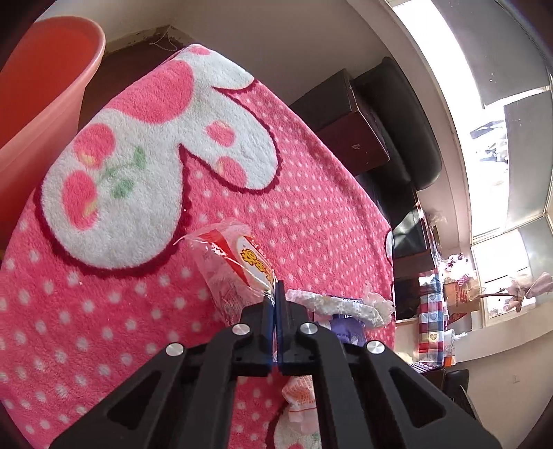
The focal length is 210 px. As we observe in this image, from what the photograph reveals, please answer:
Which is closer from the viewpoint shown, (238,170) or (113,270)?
(113,270)

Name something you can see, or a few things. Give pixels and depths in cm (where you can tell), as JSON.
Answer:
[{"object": "purple mask", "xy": [341, 331]}, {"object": "orange bin", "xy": [41, 86]}, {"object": "orange-printed wrapper", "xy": [300, 400], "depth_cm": 12.3}]

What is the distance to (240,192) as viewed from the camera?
7.12 inches

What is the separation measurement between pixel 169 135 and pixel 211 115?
0.06m

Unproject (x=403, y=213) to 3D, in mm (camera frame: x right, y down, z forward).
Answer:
(695, -115, 1003)

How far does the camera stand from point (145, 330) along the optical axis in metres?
0.10

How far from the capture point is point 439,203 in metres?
1.42

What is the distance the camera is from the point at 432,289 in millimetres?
1236

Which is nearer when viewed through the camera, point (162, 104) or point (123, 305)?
point (123, 305)

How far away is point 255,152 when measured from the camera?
8.25 inches

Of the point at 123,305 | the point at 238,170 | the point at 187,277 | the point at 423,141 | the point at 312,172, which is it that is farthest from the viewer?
the point at 423,141

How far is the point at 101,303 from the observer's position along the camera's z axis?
0.274ft

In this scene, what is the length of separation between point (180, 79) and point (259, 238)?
0.564 feet

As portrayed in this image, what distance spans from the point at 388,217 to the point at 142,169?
110.0cm

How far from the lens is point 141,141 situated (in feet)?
0.40

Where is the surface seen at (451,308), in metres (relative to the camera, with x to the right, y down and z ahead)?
(1.553, 0.653, 1.311)

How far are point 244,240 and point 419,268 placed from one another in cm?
109.3

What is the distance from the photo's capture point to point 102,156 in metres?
0.10
